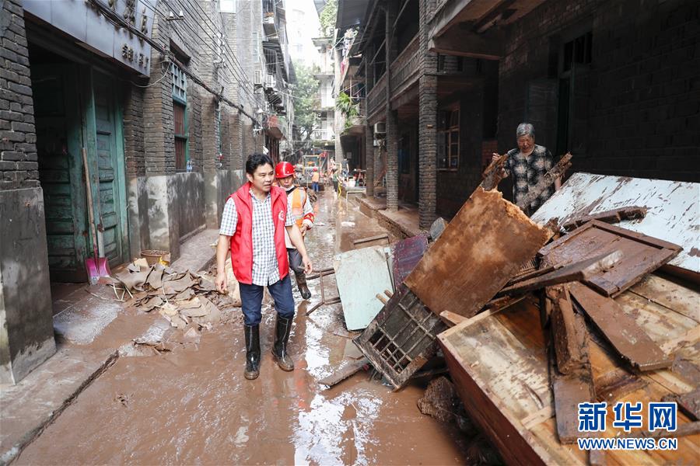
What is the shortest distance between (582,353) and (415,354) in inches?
49.7

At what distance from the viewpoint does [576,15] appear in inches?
235

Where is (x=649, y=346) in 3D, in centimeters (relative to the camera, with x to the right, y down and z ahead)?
(156, 59, 227)

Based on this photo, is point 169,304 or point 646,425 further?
point 169,304

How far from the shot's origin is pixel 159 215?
7238 mm

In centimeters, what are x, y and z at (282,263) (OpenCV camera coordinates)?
(-60, 27, 385)

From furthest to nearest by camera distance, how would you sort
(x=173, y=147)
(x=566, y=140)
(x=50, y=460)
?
(x=173, y=147) → (x=566, y=140) → (x=50, y=460)

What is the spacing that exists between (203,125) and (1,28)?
342 inches

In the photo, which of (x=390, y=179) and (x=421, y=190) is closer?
(x=421, y=190)

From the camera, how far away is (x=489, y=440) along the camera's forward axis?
2662mm

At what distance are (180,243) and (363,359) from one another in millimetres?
6492

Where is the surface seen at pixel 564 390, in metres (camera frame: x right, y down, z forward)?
(1.04, 0.76, 2.11)

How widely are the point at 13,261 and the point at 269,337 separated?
241cm

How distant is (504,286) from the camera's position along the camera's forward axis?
295cm

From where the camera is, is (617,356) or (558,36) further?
(558,36)

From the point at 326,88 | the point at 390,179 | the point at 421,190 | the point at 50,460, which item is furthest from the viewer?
the point at 326,88

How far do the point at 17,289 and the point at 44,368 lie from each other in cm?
74

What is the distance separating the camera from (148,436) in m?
2.99

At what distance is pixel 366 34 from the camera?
1891 cm

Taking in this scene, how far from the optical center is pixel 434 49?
8.25m

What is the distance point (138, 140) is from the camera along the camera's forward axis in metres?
6.97

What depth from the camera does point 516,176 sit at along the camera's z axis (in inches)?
195

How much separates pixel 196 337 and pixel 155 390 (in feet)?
3.84
